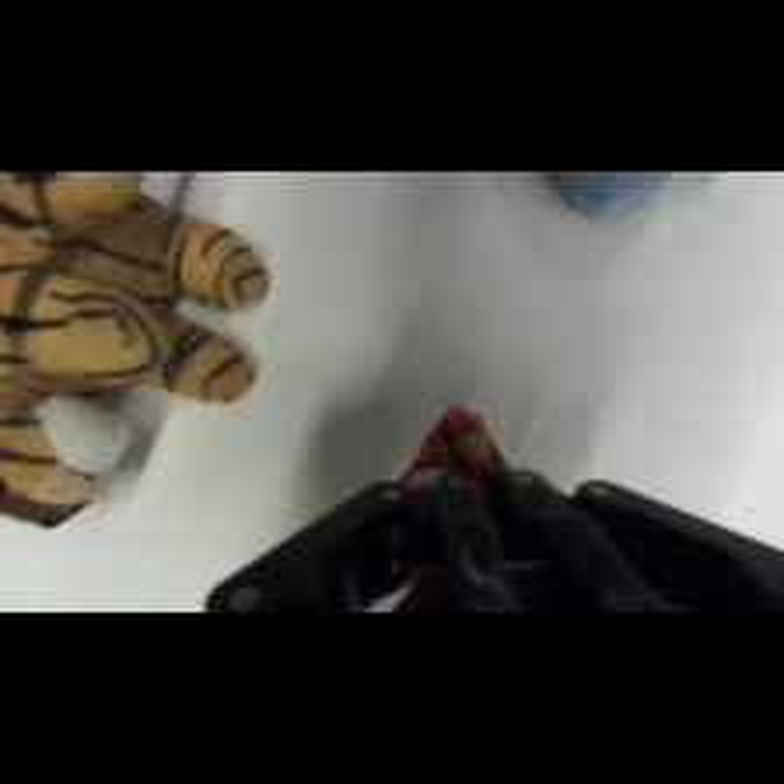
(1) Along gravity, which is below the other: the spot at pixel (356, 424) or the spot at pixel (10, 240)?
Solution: spot at pixel (356, 424)
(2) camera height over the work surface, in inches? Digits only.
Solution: 7.8
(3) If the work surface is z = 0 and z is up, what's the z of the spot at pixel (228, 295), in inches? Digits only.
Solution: 0.7
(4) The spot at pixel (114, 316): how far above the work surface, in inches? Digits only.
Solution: 2.6
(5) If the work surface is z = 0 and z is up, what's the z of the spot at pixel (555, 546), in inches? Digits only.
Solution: 4.8
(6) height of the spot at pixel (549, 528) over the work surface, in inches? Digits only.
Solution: 4.6
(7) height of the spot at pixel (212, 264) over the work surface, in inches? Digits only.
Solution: 0.9
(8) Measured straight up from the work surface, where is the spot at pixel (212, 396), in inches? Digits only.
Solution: 0.8
